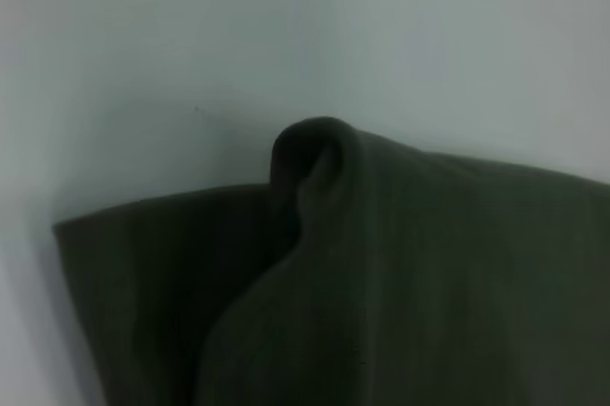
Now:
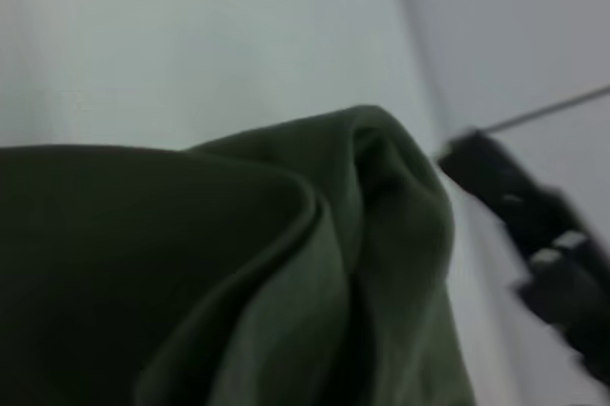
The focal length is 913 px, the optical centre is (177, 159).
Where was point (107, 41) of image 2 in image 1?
out of view
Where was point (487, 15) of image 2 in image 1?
out of view
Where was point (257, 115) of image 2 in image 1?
out of view
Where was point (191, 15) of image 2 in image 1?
out of view
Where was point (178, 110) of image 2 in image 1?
out of view
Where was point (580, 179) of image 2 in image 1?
out of view
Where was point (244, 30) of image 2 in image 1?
out of view
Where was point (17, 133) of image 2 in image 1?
out of view
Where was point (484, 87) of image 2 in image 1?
out of view
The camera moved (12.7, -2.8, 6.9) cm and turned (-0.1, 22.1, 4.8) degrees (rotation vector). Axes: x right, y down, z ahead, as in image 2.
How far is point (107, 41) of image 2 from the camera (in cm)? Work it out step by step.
In image 1: out of view, so can't triangulate
Estimated depth ≈ 43.7 cm
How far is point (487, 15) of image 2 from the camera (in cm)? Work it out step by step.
In image 1: out of view, so can't triangulate
Estimated depth ≈ 81.1 cm
